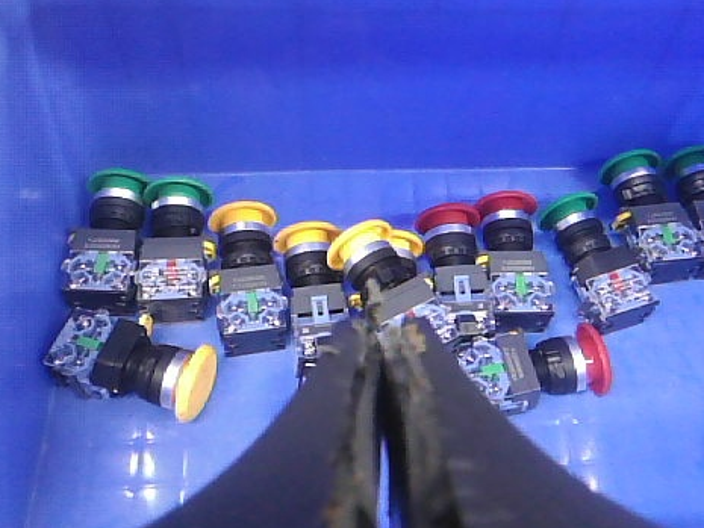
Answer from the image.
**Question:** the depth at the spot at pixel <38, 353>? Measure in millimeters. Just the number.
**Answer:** 369

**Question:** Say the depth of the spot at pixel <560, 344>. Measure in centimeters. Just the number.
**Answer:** 38.3

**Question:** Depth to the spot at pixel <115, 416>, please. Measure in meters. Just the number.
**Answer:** 0.381

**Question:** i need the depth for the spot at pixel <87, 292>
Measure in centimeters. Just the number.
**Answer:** 39.0

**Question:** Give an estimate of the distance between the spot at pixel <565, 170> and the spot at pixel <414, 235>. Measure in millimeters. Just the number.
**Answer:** 130

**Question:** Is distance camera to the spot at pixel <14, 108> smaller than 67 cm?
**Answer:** Yes

